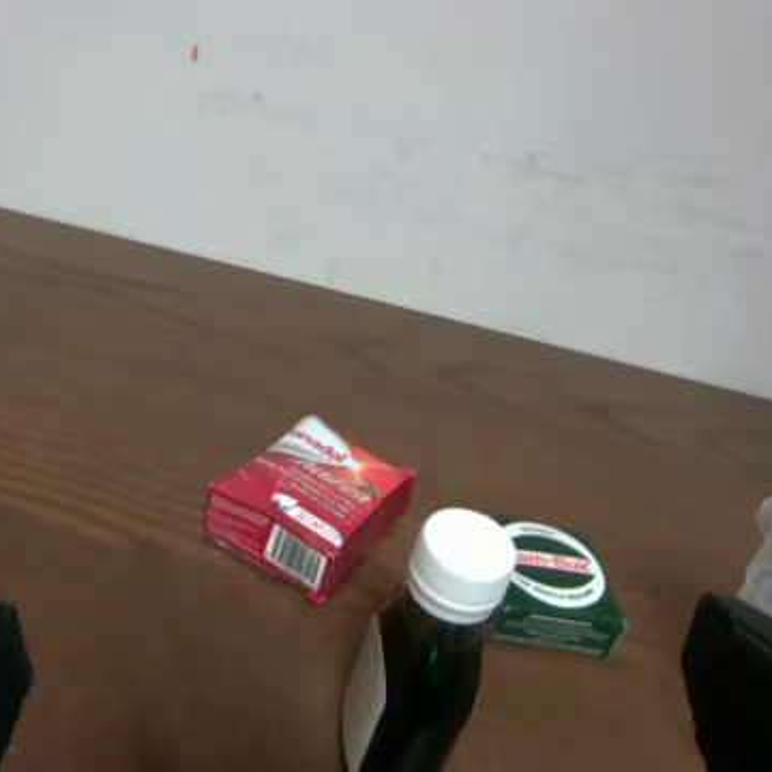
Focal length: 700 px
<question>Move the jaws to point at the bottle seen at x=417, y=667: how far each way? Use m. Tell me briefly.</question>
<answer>Just 0.024 m to the right and 0.100 m down.</answer>
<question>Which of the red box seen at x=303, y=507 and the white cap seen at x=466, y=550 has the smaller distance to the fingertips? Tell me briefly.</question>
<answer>The white cap is the nearer one.</answer>
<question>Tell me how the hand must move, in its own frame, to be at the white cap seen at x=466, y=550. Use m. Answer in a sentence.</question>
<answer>Shift 0.037 m to the right, 0.060 m down and 0.092 m forward.</answer>
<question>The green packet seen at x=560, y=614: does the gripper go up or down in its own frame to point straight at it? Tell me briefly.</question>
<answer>Move down.</answer>
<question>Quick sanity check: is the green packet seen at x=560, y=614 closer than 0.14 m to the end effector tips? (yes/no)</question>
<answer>No.</answer>
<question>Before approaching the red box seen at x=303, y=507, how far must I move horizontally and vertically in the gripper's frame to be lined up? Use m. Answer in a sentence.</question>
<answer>Move the gripper 0.017 m to the left and 0.117 m down.</answer>
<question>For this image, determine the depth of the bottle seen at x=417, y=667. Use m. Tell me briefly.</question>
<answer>I'd estimate 0.214 m.</answer>
